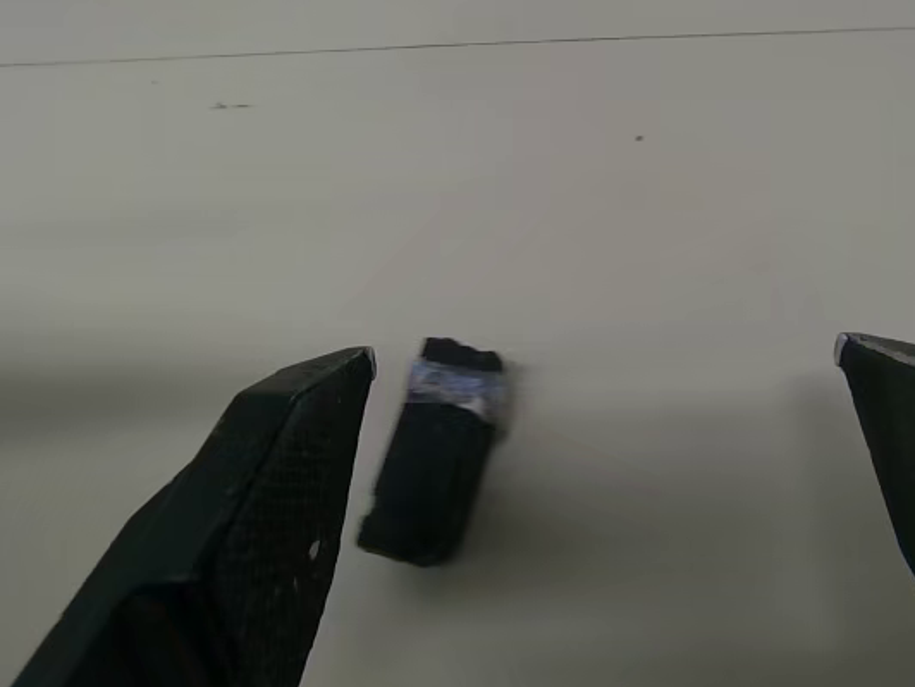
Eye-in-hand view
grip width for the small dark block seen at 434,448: 0.016m
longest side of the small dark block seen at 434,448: 0.036m
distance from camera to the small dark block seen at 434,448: 0.108m
